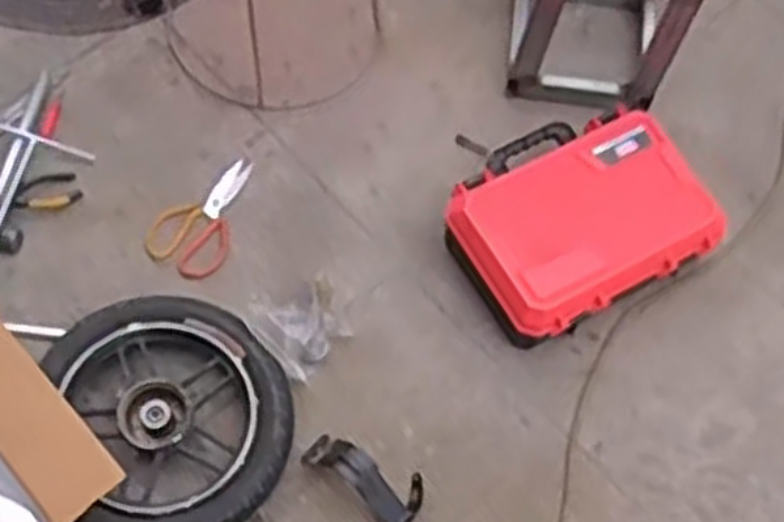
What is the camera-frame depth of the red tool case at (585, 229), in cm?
155.5
